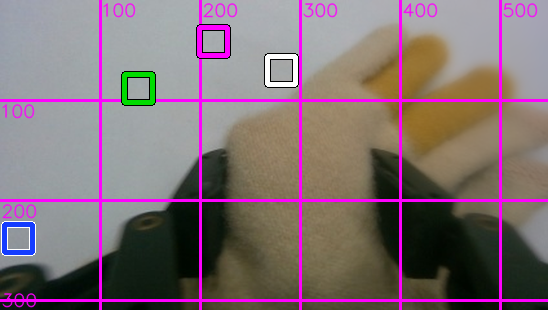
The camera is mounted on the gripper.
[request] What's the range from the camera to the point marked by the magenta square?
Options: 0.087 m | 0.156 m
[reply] 0.156 m
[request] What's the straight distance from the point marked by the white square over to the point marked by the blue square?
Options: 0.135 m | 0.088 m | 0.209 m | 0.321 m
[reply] 0.135 m
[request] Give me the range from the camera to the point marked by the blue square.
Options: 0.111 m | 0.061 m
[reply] 0.111 m
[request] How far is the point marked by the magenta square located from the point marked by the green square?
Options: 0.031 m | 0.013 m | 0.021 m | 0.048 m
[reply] 0.048 m
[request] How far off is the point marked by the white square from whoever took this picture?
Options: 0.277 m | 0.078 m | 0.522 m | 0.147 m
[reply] 0.147 m
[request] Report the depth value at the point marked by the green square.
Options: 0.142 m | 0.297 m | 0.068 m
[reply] 0.142 m
